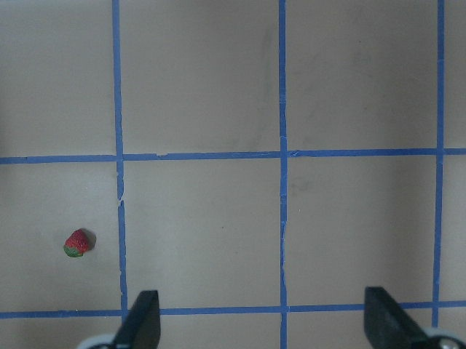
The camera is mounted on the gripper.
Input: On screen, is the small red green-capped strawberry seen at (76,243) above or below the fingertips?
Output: Above.
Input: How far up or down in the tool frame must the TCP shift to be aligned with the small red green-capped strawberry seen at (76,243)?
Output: Down by 7.4 centimeters.
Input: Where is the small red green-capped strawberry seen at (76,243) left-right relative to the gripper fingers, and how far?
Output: Left by 24.1 centimeters.
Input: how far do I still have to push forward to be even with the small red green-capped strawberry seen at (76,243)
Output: 31.6 centimeters.
